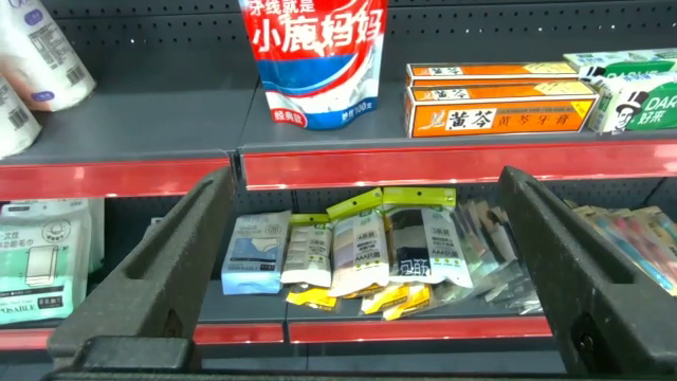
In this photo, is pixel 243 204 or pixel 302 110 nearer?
pixel 302 110

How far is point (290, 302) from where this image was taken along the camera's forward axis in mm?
708

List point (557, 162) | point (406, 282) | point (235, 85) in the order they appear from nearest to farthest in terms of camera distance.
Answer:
point (557, 162) < point (235, 85) < point (406, 282)

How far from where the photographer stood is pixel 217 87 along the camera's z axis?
478 mm

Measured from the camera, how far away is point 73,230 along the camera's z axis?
70.6 cm

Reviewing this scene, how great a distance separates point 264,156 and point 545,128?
0.30m

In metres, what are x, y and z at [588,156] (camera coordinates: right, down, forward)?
(0.268, -0.035, 0.368)

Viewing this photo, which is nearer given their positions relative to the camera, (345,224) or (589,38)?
(589,38)

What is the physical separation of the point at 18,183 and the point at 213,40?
1.115ft

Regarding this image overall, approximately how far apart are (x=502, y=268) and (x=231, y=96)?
2.126ft

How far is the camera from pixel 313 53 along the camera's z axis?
0.34 metres

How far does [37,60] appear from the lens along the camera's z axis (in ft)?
1.32

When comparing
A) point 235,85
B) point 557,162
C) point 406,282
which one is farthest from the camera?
point 406,282

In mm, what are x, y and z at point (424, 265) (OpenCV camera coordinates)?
(164, 143, 653)

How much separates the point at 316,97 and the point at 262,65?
63 mm

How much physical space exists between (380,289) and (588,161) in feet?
1.38

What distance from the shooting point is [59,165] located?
1.198ft

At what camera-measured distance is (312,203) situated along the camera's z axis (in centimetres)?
82.8

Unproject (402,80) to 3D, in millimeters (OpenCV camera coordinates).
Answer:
(88, -146, 469)

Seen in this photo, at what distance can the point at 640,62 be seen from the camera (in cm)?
38.1

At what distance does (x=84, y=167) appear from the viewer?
14.30 inches

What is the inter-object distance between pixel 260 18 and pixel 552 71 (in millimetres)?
323

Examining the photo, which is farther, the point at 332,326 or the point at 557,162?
the point at 332,326
